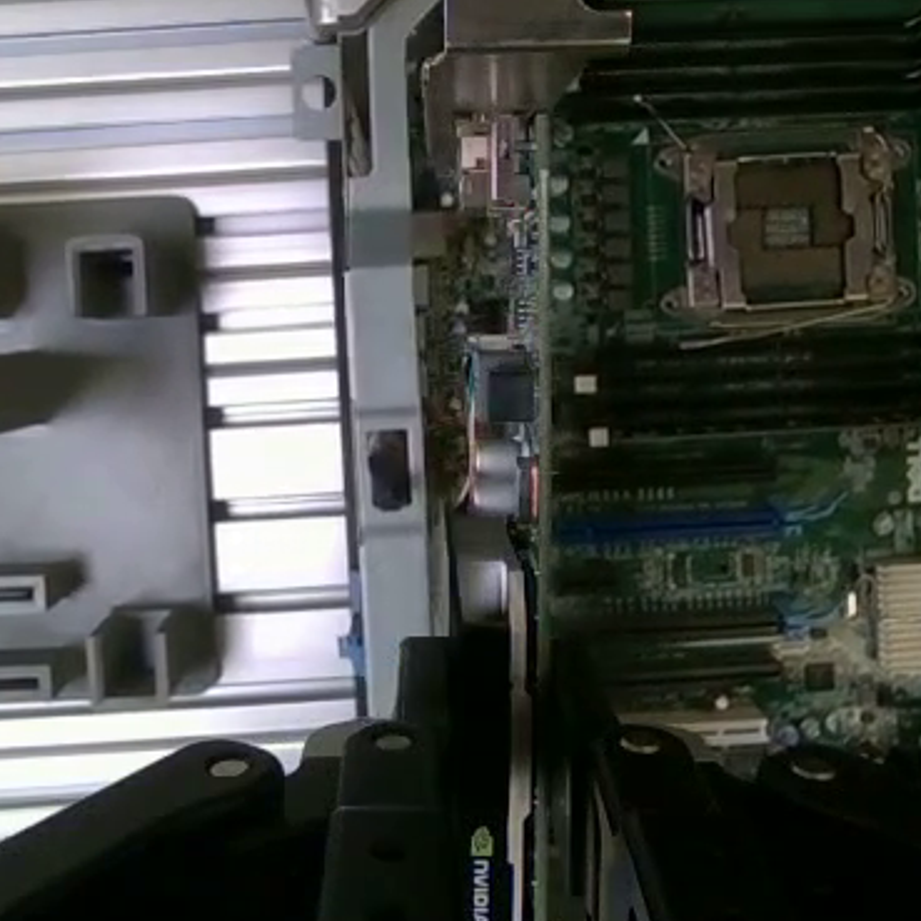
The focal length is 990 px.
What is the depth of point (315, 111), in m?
0.255
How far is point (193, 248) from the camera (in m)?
0.406
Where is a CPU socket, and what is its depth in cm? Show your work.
Location: (787, 208)
Edge pixels: (686, 226), (891, 221)
Apparent span = sqrt((891 - 686)^2 + (226 - 221)^2) = 205 px
Real span ≈ 8.1 cm
Distance = focal length * real span / apparent span = 990 * 8.1 / 205 = 39.1 cm
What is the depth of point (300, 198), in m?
0.409
